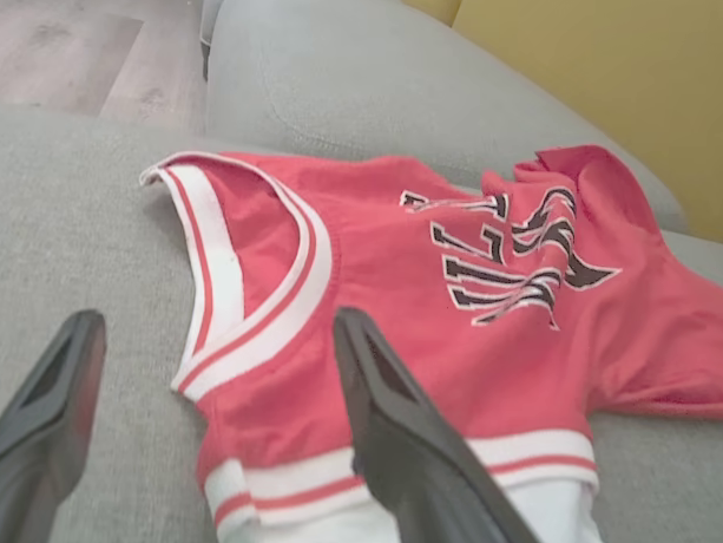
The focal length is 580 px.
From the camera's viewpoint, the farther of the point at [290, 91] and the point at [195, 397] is the point at [290, 91].
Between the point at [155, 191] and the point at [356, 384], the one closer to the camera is the point at [356, 384].
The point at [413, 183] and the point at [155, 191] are 0.150 metres apart.
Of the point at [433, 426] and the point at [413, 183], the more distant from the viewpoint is the point at [413, 183].
